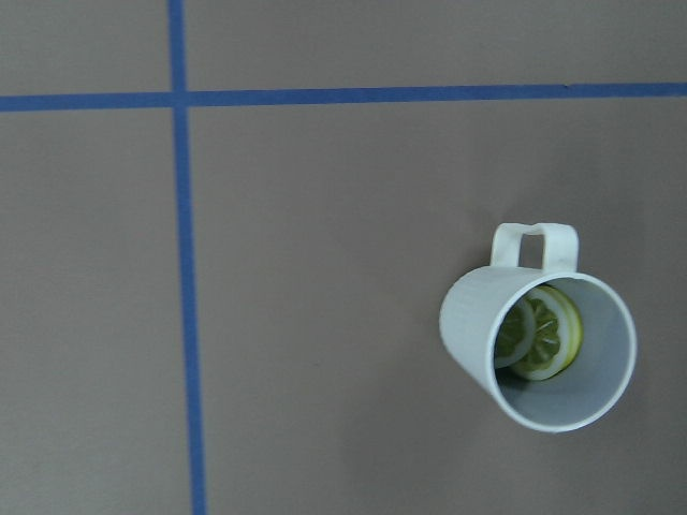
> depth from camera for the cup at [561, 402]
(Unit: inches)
10.3 in.
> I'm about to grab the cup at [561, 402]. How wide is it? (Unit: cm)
9.7 cm.
